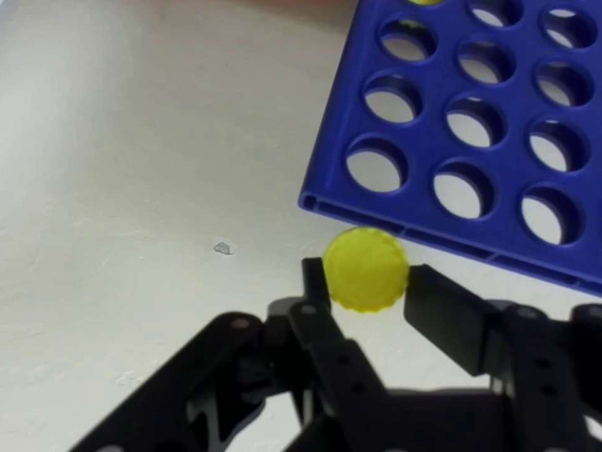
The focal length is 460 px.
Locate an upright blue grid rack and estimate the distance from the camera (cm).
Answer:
(325, 178), 17.4 cm

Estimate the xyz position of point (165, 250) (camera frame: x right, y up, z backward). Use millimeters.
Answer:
(-102, -18, -343)

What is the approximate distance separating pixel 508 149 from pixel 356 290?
0.288 feet

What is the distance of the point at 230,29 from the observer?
0.42m

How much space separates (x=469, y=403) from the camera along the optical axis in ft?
0.30

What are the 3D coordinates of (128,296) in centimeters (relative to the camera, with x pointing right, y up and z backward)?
(-12.4, -5.1, -32.7)

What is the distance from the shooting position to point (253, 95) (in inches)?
15.73

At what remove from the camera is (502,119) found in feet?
0.65

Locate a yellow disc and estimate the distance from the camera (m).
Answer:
[365, 270], 0.167 m

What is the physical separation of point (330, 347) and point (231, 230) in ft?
0.87

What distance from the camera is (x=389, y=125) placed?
0.19m

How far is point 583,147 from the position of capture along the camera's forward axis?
19.7 cm

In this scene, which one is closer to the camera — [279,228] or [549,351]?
[549,351]

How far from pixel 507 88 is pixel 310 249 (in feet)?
0.64

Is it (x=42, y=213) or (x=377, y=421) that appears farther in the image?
(x=42, y=213)

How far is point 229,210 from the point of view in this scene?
361 mm

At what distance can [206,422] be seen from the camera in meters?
0.09

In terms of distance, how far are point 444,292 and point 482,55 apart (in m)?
0.13

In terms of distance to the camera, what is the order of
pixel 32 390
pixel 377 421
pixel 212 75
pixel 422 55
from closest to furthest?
pixel 377 421
pixel 422 55
pixel 32 390
pixel 212 75
